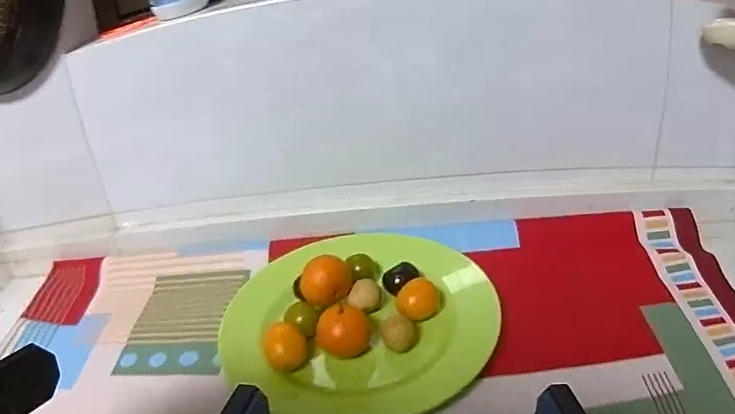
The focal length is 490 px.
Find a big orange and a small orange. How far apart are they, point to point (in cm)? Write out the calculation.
Big orange: at (326, 277), depth ≈ 36.3 cm
Small orange: at (344, 328), depth ≈ 33.5 cm
Offset across the image ≈ 3.8 cm
Depth offset = 36.3 - 33.5 = 2.8 cm
Straight-line distance = √(offset across the image² + depth offset²) = √(3.8² + 2.8²) = 4.7 cm
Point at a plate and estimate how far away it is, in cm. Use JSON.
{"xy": [379, 388], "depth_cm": 32.0}
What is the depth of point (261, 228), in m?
0.463
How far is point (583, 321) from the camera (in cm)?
36.4
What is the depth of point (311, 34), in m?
0.373
